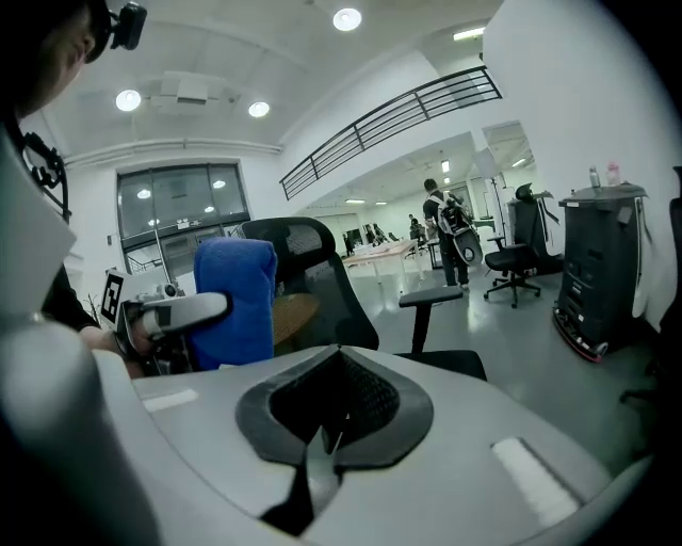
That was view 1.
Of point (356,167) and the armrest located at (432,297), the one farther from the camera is point (356,167).
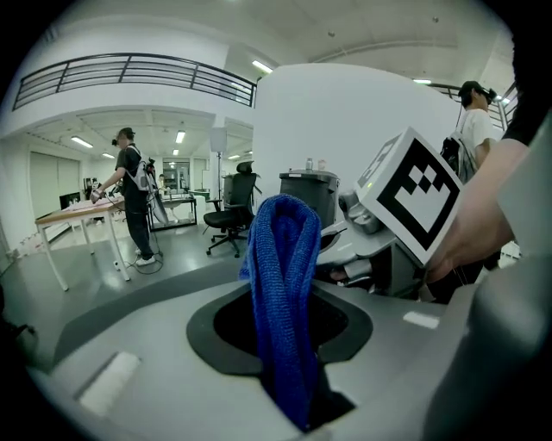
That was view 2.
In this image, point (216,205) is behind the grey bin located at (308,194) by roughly 59 cm.
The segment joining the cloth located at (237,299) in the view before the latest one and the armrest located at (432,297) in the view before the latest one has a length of 61 cm.
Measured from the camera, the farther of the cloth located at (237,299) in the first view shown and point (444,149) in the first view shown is point (444,149) in the first view shown.
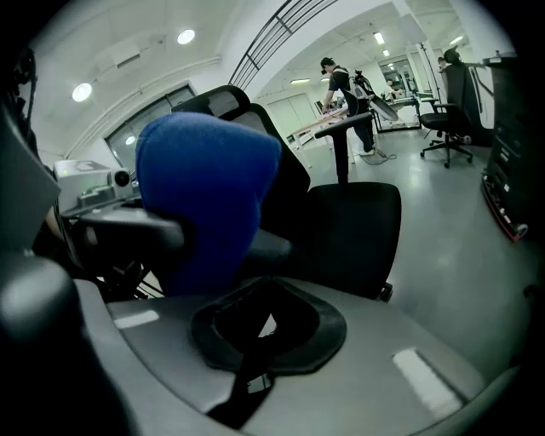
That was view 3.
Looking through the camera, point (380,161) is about 139 cm away.
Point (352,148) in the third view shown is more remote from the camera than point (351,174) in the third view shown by 62 cm.
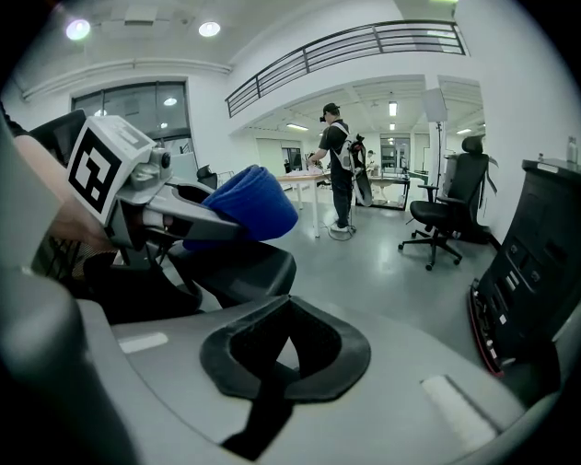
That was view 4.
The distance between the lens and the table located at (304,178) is 148 cm.
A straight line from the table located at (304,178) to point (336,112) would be 86 cm long.
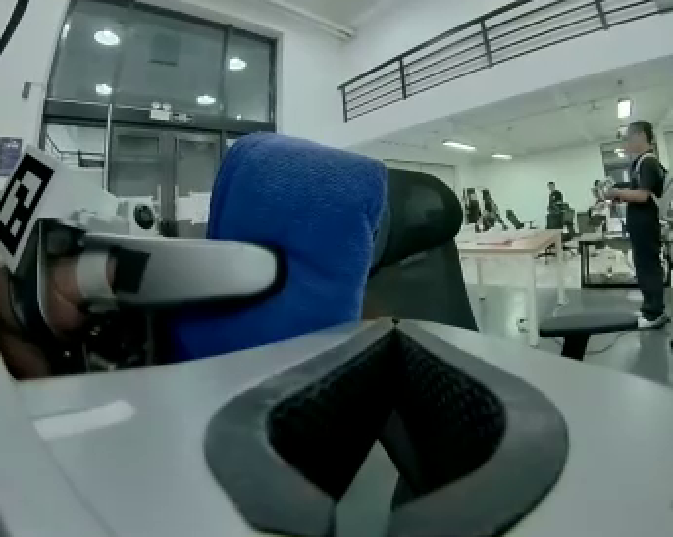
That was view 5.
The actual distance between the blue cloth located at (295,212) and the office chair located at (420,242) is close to 48 cm.
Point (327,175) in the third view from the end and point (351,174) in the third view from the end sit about 40 cm from each other.
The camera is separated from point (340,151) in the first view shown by 349 cm.
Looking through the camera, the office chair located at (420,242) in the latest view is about 58 cm away.
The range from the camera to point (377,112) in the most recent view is 446 cm.
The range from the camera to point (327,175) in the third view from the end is 188 cm.
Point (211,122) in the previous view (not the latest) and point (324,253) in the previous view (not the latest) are 501 cm apart.
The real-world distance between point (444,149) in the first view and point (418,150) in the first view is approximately 69 cm.
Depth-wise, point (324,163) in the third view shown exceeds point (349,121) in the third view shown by 192 cm.
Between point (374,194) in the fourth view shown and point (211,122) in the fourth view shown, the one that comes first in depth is point (374,194) in the fourth view shown.
